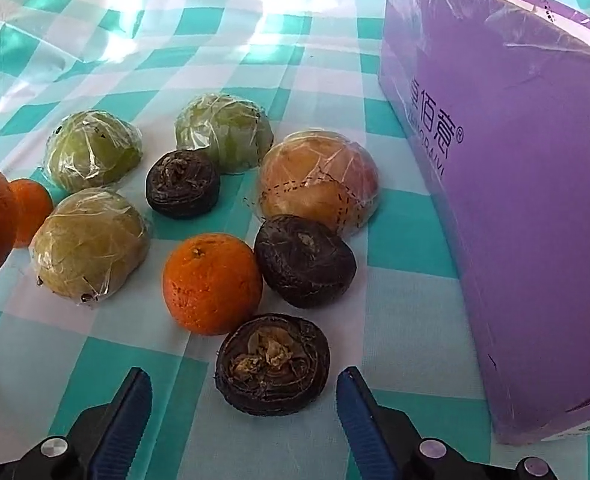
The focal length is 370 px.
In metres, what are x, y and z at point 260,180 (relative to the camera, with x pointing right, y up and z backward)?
(-0.016, 0.029, -0.179)

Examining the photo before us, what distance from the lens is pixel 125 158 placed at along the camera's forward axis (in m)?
0.200

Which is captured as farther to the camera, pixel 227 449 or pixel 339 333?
pixel 339 333

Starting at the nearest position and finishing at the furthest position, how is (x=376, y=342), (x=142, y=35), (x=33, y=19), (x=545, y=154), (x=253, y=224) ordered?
(x=545, y=154)
(x=376, y=342)
(x=253, y=224)
(x=33, y=19)
(x=142, y=35)

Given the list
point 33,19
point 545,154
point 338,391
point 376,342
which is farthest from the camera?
point 33,19

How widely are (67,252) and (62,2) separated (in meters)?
0.447

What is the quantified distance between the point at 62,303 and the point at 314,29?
405mm

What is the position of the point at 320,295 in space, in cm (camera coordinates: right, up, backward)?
(0.9, -2.0, -13.5)

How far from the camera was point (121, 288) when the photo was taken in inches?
6.00

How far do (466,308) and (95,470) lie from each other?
0.493ft

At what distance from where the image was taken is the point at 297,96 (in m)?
0.271

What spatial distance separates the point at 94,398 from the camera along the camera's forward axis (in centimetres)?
11.8

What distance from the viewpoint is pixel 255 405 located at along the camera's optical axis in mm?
108

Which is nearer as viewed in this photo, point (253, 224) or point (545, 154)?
point (545, 154)

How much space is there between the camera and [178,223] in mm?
178

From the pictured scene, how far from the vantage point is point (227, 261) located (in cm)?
12.5

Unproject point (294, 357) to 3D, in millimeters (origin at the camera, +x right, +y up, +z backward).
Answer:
(0, -37, -114)

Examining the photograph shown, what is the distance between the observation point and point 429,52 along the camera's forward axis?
0.155m

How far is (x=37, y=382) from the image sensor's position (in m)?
0.119

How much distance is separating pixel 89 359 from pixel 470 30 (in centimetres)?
19.9

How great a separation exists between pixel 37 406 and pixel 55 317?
0.141 ft

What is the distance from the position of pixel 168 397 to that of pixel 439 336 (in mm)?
110

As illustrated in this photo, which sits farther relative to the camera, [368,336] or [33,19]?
[33,19]
